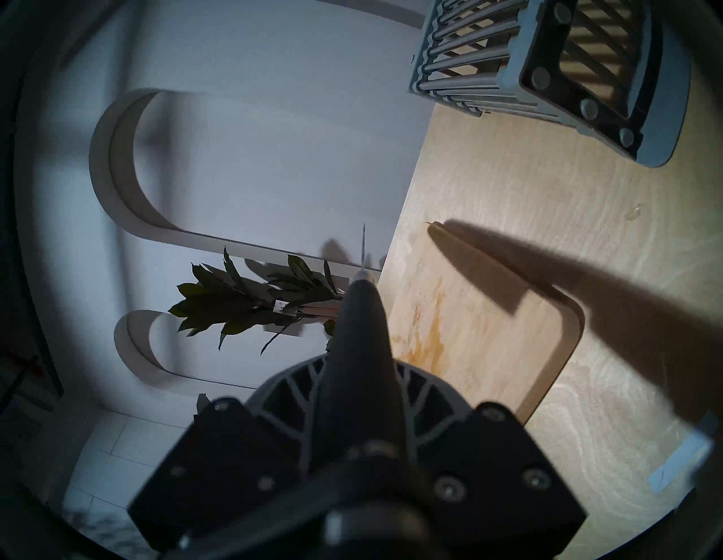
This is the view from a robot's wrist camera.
Of pixel (400, 105) and pixel (598, 260), nearest the camera position is pixel (598, 260).
In the real scene, pixel (230, 239) and the board at (489, 332) are separated by 1728 mm, point to point.
In camera coordinates, pixel (257, 66) has a depth of 1089 mm.
The board at (489, 332) sits 197 mm from the camera.
Comparing how far pixel (575, 188) and pixel (244, 155) are from the camera, the nearer is pixel (575, 188).
The z-distance from the camera to pixel (230, 239) is 1655 mm.
